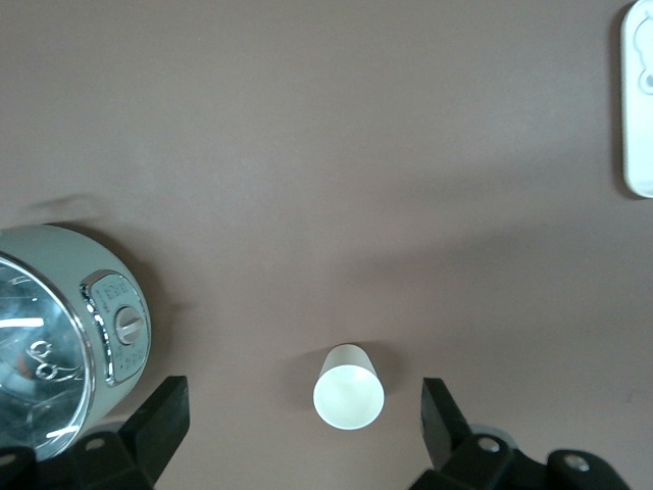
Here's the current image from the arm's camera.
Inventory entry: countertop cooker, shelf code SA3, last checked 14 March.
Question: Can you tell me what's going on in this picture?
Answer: Two black gripper fingers reach in over a plain greyish surface holding a white cup, a pale green appliance with a glass lid, and part of a white object with rounded corners.

Question: What's the z-distance of the grey-green cooker seen at <61, 338> from the camera? (in mm)
Answer: Approx. 426 millimetres.

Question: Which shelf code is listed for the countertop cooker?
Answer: SA3

Question: how far is the grey-green cooker seen at <61, 338> off the gripper centerline, left or right? (in mm)
Answer: Left 282 millimetres.

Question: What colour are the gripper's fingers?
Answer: Black

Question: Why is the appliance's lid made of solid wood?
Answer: It isn't; the lid is see-through.

